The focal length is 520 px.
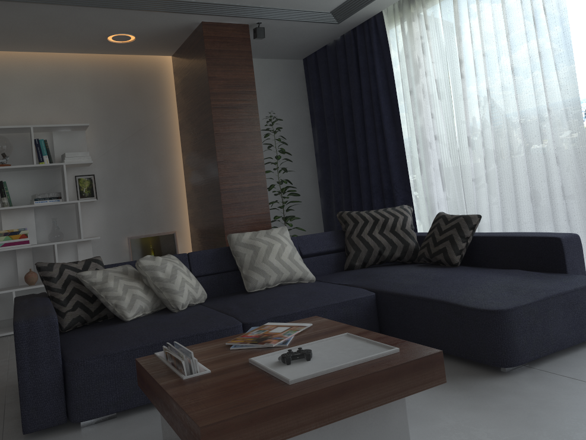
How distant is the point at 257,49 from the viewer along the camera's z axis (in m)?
5.57

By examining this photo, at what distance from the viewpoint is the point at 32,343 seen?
89.1 inches

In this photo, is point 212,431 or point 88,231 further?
point 88,231

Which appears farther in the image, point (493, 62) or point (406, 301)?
point (493, 62)

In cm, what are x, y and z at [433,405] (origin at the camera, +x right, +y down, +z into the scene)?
(55, 73, 214)

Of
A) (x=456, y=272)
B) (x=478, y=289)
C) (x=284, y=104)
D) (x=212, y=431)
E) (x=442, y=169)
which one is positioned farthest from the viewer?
(x=284, y=104)

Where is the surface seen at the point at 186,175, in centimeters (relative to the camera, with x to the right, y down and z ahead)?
(-111, -46, 544)

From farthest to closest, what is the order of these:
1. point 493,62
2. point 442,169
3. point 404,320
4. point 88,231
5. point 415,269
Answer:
point 88,231
point 442,169
point 493,62
point 415,269
point 404,320

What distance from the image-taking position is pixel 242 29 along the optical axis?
473 centimetres

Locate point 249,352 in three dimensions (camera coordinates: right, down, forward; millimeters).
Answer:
(-157, 476, 1947)

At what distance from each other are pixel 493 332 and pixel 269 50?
421 cm

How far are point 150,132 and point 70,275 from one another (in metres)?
2.81

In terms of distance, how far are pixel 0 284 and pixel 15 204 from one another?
731 mm

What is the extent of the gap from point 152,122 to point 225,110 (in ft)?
4.04

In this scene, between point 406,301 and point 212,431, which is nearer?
point 212,431

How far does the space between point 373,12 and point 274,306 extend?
3.21 m

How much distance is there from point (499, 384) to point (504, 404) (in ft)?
0.67

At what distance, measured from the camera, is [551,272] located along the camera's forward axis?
3.02m

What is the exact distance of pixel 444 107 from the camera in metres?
4.43

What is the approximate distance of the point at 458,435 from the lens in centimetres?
188

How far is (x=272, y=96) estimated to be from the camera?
6.02 meters

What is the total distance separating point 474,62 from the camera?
4061 millimetres

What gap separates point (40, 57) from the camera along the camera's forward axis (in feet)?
16.4
